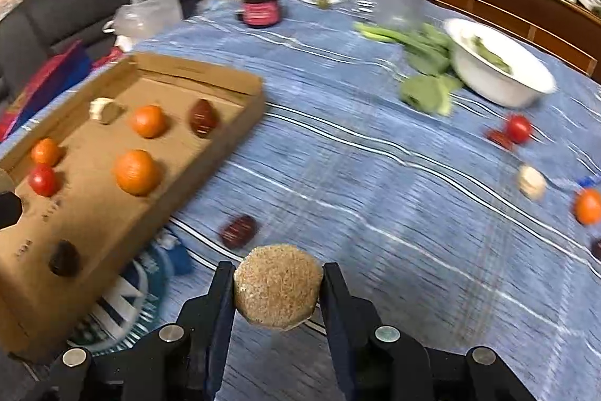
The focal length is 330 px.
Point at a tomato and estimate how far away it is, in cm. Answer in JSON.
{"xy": [518, 127], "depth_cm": 25.8}
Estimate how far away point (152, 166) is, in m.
0.245
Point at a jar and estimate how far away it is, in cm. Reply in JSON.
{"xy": [261, 7], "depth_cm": 42.7}
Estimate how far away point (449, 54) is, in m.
0.359
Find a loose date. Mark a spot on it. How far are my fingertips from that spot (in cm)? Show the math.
Where the fingertips would meet: pixel (277, 275), depth: about 12.9 cm
Loose date: pixel (238, 230), depth: about 21.7 cm
Forward = object depth - fingertip depth = 21.7 - 12.9 = 8.8 cm
Right of the fingertips: about -2.5 cm
Down from the fingertips: about -0.6 cm
Straight-line distance = sqrt(forward^2 + right^2 + down^2) = sqrt(8.8^2 + (-2.5)^2 + (-0.6)^2) = 9.2 cm
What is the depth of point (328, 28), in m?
0.437
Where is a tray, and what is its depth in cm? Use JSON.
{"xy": [200, 68], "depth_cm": 32.1}
